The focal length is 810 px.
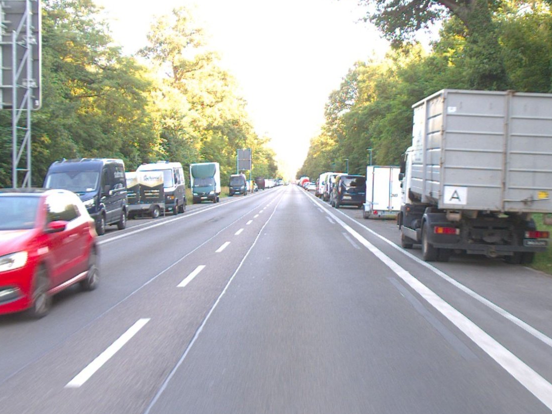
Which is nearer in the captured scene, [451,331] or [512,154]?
[451,331]

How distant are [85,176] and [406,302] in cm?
1771

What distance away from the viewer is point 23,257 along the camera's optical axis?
32.0 ft

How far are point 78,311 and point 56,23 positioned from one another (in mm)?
45883

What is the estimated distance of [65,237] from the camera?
1059 cm

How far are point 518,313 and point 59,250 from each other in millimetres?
5737

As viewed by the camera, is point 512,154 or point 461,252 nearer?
point 512,154

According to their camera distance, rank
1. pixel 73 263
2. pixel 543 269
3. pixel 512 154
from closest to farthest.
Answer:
pixel 73 263
pixel 512 154
pixel 543 269

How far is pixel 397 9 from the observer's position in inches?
1600

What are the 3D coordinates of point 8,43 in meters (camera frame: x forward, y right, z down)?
(21.41, -7.02, -4.10)

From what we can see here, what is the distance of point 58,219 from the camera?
1163 centimetres

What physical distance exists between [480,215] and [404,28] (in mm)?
23611

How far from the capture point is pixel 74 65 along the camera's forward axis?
157 ft

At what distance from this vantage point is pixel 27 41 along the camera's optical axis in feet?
69.3

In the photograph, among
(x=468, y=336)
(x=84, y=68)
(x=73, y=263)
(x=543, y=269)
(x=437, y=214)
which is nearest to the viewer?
(x=468, y=336)

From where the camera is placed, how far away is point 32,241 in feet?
32.8

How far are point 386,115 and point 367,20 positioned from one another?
101 ft

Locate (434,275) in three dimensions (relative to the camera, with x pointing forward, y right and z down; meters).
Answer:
(14.02, 2.75, 1.13)

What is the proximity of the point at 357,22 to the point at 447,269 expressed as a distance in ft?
80.5

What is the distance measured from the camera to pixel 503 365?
696 centimetres

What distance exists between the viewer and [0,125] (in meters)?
38.6

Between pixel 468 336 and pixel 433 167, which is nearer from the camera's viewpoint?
pixel 468 336

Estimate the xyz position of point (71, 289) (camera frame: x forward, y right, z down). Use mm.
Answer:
(10592, -2631, 1007)
